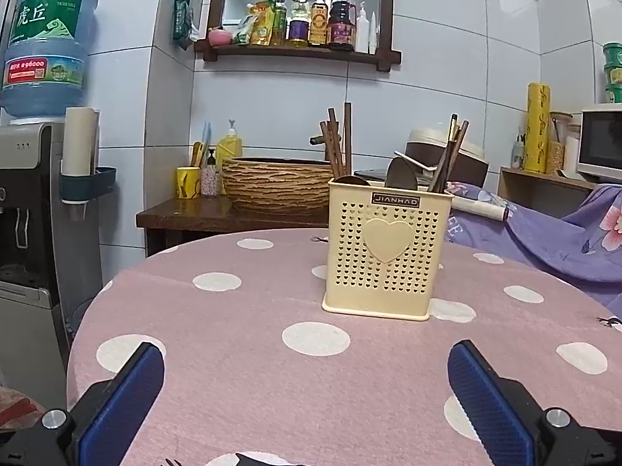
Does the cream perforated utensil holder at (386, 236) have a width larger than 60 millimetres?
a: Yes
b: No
a
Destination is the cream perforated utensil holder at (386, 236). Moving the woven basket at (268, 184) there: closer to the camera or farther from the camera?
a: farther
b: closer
b
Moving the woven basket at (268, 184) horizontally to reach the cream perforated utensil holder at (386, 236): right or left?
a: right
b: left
a
